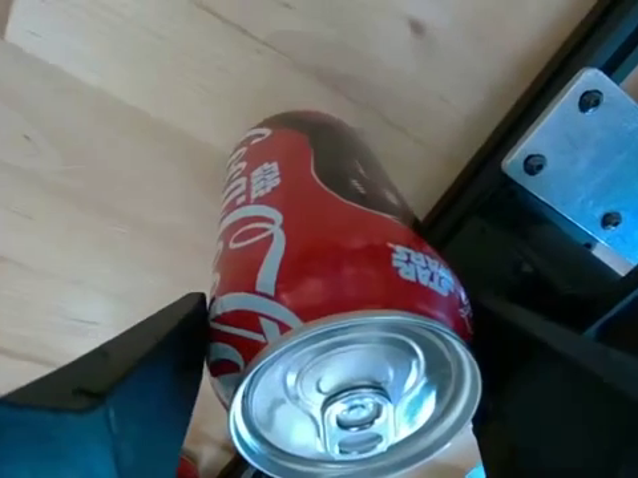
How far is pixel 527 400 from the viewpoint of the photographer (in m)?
0.08

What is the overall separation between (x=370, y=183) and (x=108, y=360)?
0.242 ft

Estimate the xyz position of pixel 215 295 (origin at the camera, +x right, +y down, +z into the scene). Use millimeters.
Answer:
(-23, 13, 96)

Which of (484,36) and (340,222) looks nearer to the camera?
(340,222)

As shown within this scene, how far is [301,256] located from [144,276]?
0.15m

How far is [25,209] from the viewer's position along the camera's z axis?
0.597ft

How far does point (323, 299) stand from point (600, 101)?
158 millimetres

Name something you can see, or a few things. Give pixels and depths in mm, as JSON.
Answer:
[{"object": "red cola can", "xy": [319, 252], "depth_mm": 87}]

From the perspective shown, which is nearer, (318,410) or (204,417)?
(318,410)

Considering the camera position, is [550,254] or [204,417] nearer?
[550,254]

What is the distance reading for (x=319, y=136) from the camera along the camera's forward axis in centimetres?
13.1

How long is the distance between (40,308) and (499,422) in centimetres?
21.3

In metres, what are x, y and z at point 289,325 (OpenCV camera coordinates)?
(-0.006, 0.016, 0.080)

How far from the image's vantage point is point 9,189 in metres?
0.18

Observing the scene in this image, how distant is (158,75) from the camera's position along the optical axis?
0.16m

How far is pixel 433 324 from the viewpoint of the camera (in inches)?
3.24

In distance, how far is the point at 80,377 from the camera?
61 millimetres

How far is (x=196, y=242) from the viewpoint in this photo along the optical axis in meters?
0.20
